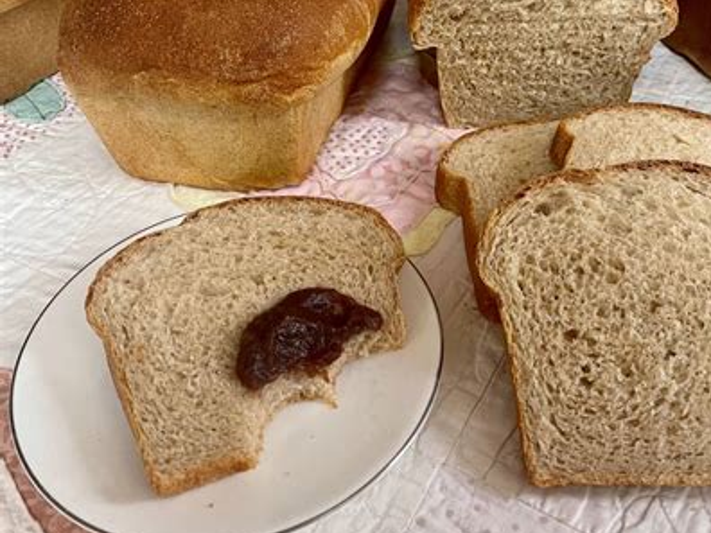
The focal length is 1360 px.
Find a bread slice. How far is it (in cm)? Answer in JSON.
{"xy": [654, 327], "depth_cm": 50.4}
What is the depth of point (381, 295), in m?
0.552
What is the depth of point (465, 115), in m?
0.722
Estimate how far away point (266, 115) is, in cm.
63.5
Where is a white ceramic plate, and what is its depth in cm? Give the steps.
Location: (230, 506)
Endpoints: (15, 442), (424, 420)
Size in pixels = sqrt((424 - 15)^2 + (442 - 420)^2) = 410 px
True size: about 15.4 cm
Depth = focal length * true size / size in pixels = 1360 * 15.4 / 410 = 51.1 cm
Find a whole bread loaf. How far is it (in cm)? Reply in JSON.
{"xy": [239, 15], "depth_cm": 62.8}
